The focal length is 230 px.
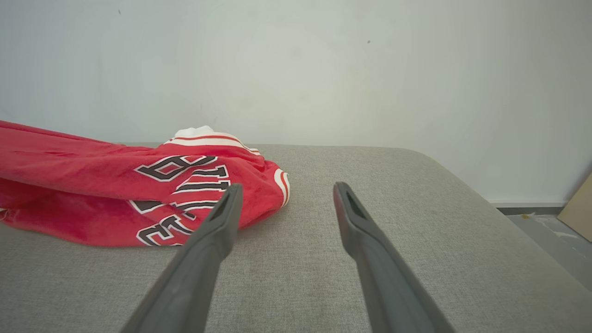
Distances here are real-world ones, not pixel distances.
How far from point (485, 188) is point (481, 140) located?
20.0cm

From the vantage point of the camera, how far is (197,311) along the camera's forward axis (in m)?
0.06

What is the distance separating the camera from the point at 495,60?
58.5cm

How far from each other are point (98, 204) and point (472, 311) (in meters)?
0.36

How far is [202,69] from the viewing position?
55.6 cm

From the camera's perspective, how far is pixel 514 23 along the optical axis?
21.37 inches

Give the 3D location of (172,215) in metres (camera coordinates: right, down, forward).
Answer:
(-0.113, 0.029, 0.205)

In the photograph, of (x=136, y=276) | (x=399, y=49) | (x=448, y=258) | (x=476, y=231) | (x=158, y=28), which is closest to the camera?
(x=136, y=276)

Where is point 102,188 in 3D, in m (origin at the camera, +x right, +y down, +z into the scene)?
(-0.176, 0.005, 0.200)

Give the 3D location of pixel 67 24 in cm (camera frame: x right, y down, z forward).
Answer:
(-53.2, -37.0, 48.7)

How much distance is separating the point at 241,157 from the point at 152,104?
0.48 metres

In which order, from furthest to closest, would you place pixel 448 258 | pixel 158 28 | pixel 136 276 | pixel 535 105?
pixel 535 105, pixel 158 28, pixel 448 258, pixel 136 276

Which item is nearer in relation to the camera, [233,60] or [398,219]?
[398,219]

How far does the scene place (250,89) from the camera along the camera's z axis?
587 millimetres

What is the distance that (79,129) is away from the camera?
60.5 cm

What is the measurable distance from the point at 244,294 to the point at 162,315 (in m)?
0.15

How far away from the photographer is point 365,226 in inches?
3.27

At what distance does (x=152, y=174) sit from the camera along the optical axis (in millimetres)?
210

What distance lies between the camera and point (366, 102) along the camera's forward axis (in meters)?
0.62

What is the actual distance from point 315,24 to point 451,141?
52.6 cm

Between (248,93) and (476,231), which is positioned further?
(248,93)

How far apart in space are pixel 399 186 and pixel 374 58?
0.39 meters
